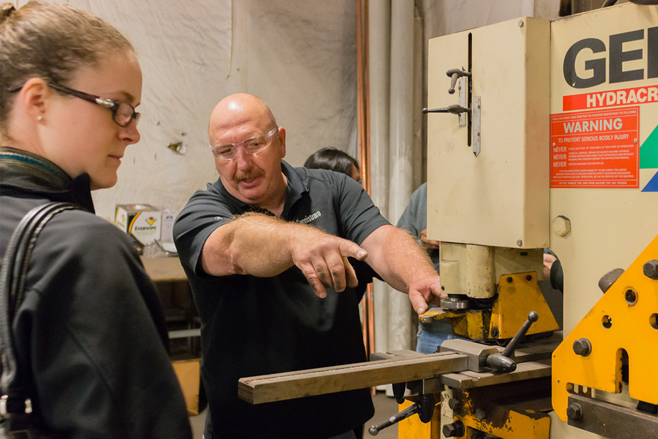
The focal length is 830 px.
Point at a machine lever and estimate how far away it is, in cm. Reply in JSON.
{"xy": [414, 408], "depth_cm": 143.7}
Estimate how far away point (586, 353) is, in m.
1.30
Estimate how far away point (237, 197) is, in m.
1.74
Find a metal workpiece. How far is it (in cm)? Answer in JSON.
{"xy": [348, 376], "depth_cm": 129.6}
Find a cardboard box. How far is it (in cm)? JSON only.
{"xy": [189, 382], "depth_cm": 293.7}
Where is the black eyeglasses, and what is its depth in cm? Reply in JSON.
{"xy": [114, 106], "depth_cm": 107.9}
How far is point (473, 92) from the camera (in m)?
1.43
